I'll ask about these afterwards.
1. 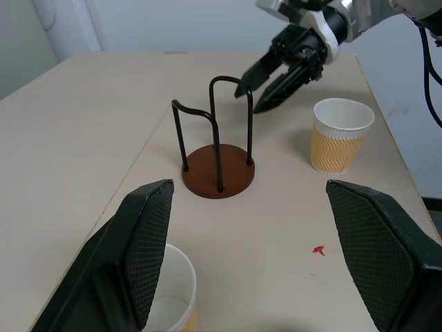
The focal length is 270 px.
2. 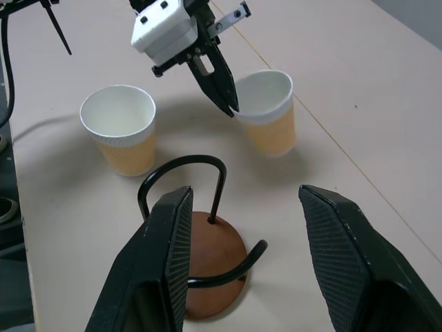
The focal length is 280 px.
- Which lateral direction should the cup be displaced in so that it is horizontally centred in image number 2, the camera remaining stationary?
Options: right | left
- right
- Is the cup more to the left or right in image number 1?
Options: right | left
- right
